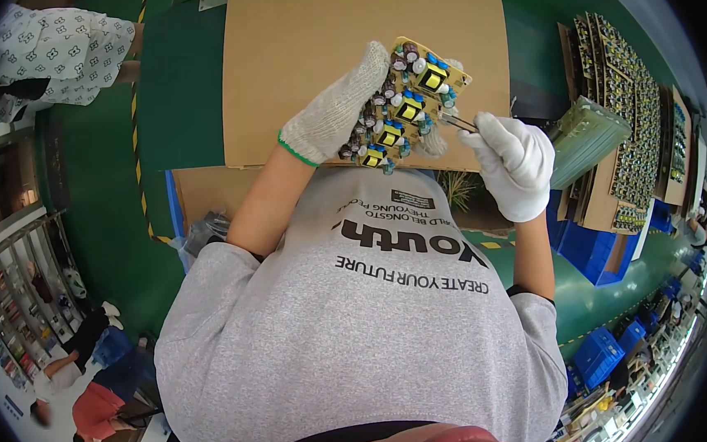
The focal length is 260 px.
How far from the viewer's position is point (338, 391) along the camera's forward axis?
0.137 metres

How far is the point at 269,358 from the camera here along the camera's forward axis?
145 mm

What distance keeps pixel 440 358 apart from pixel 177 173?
81.0 centimetres

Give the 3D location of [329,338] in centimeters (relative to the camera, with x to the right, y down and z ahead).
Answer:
(-1.6, 8.0, 16.1)

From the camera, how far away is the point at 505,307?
0.629 ft

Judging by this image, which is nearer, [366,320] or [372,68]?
[372,68]

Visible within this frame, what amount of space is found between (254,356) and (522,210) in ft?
0.844

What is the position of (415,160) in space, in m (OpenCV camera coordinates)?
(0.106, -0.101, 0.415)

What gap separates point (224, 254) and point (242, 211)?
2.15 inches

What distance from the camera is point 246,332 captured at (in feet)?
0.513

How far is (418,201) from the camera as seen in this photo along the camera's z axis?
0.320 m

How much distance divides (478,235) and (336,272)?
79.8cm

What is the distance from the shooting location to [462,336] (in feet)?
0.558

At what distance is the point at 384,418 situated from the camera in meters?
0.124

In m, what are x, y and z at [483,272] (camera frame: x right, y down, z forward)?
(0.121, 0.048, 0.211)

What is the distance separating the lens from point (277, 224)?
28.6 cm

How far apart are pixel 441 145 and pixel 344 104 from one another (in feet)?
0.303

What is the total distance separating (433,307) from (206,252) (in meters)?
0.241

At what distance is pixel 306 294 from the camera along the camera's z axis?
0.181 metres
